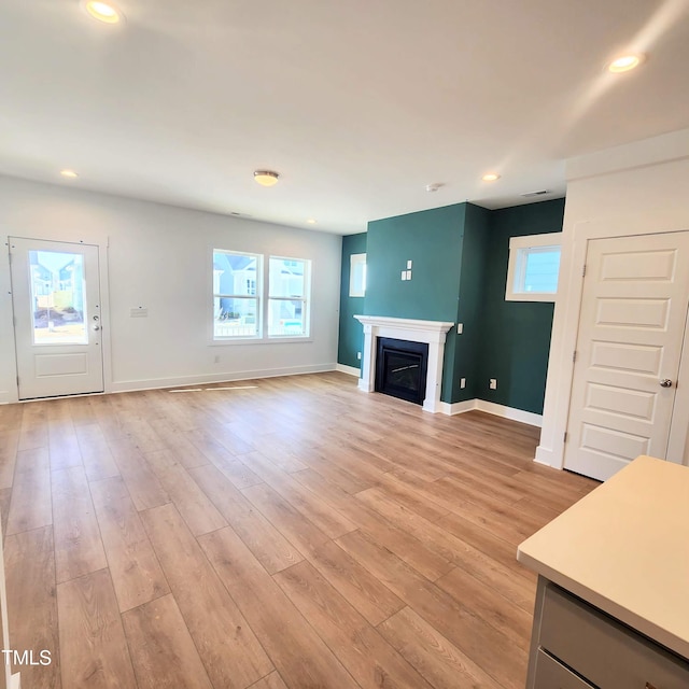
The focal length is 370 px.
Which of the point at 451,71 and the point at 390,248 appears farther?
the point at 390,248

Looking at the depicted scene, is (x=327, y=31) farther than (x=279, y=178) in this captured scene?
No

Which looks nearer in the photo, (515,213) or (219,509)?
(219,509)

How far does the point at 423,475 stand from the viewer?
313cm

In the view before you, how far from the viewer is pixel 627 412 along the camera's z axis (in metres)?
2.97

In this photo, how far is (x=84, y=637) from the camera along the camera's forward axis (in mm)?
1541

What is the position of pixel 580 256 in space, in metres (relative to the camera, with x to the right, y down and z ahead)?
(2.02, -0.75, 3.16)

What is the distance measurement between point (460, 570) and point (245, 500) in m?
1.48

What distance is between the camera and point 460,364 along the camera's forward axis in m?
4.91

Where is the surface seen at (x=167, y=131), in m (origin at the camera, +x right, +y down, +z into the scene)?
(-1.42, -1.70, 2.96)

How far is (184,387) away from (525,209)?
17.9 ft

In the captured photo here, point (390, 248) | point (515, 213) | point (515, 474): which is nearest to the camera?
point (515, 474)

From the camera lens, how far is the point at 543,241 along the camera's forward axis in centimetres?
442

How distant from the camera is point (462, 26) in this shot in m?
1.74

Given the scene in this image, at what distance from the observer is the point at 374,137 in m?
2.93

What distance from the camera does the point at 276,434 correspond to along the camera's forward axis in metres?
3.95

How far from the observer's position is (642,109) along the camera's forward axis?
92.0 inches

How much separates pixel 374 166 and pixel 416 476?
2.86 meters

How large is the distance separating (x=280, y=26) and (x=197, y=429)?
11.6 ft

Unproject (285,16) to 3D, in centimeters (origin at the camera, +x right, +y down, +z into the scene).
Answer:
(-28, -154, 174)

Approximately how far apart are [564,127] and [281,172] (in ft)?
8.27

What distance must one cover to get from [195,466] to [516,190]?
4278 mm

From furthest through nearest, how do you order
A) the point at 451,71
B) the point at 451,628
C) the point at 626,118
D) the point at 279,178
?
the point at 279,178 > the point at 626,118 > the point at 451,71 > the point at 451,628
